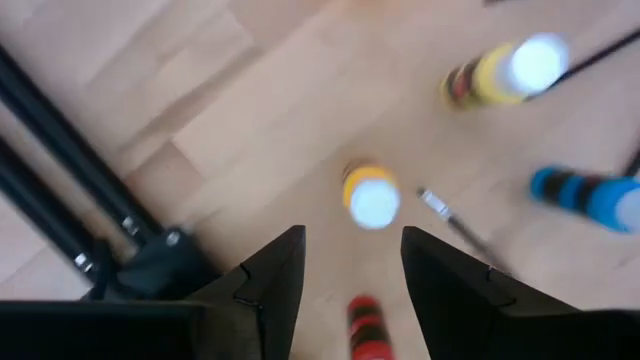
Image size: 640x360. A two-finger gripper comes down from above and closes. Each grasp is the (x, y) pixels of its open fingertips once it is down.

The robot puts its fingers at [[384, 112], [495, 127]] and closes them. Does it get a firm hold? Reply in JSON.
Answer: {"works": false, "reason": "misses"}

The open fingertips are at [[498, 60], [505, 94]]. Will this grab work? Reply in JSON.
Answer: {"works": false, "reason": "too_narrow"}

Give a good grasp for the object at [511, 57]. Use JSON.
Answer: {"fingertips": [[493, 32], [510, 121]]}

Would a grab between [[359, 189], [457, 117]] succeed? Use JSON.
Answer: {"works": false, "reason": "finger_hits_object"}

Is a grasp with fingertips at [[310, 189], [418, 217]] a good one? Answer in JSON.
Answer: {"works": true}

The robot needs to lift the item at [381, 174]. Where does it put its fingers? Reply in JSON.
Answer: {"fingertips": [[333, 211], [404, 169]]}

